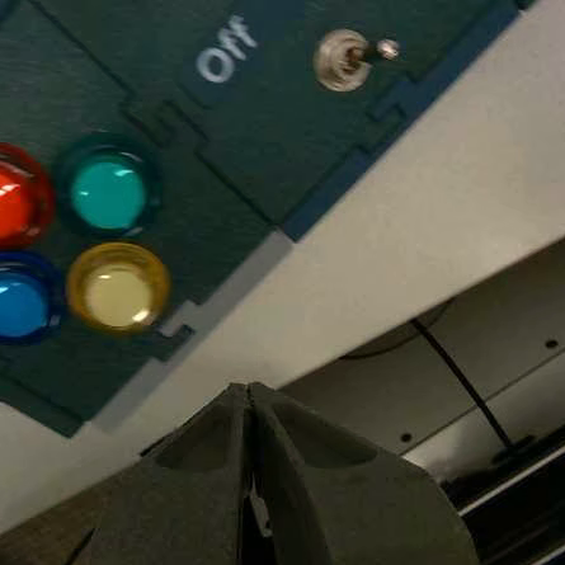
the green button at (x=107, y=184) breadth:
0.9 inches
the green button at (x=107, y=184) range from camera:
6.3 inches
